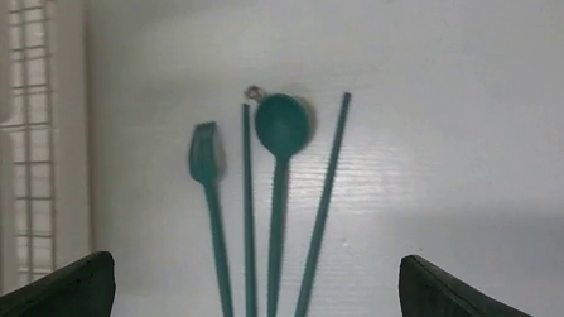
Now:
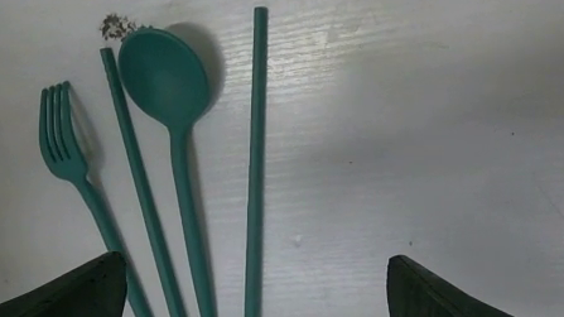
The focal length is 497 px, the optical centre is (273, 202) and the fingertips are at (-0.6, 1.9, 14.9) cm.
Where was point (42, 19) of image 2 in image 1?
[208, 82]
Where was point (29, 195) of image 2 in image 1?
[165, 191]
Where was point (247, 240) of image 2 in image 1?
[311, 240]
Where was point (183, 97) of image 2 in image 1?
[290, 138]
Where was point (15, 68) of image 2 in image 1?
[181, 109]
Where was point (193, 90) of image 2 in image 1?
[297, 135]
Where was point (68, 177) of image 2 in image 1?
[199, 180]
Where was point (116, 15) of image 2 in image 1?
[257, 86]
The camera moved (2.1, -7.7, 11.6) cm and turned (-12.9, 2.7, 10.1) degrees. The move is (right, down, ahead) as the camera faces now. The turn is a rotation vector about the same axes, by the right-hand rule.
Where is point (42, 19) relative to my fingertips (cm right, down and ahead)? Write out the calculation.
In image 1: (208, 82)
Lens distortion: small
Corrected for the turn = (208, 82) rotated by (12.9, -2.7, -10.1) degrees = (145, -29)
Shift in x = 145 - 42 = 103 px
Pixels from centre = 145 - 273 = -128 px
Depth = (focal length × move right - pixels from centre × move ahead) / shift = (497 × 2.1 - (-128) × 11.6) / 103 = (1043.7 - (-1484.8)) / 103 = 2528.5 / 103 = 24.5 cm
Right of the camera = (x - centre x) × depth / focal length = (42 - 273) × 24.5 / 497 = -11.4 cm
Down from the camera = (y - centre y) × depth / focal length = (19 - 202) × 24.5 / 497 = -9.0 cm
Offset = (right, down, depth) - fingertips = (-11.4, -9.0, 24.5) - (-0.6, 1.9, 14.9) = (-10.8, -10.9, 9.6) cm
Between the fingers? no
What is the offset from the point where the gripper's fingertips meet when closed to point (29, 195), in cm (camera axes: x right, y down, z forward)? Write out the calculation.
In image 1: (165, 191)
Lens distortion: small
Corrected for the turn = (165, 191) rotated by (12.9, -2.7, -10.1) degrees = (127, 99)
Shift in x = 127 - 29 = 98 px
Pixels from centre = 127 - 273 = -146 px
Depth = (focal length × move right - pixels from centre × move ahead) / shift = (497 × 2.1 - (-146) × 11.6) / 98 = (1043.7 - (-1693.6)) / 98 = 2737.3 / 98 = 27.9 cm
Right of the camera = (x - centre x) × depth / focal length = (29 - 273) × 27.9 / 497 = -13.7 cm
Down from the camera = (y - centre y) × depth / focal length = (195 - 202) × 27.9 / 497 = -0.4 cm
Offset = (right, down, depth) - fingertips = (-13.7, -0.4, 27.9) - (-0.6, 1.9, 14.9) = (-13.1, -2.3, 13.0) cm
Between the fingers? no
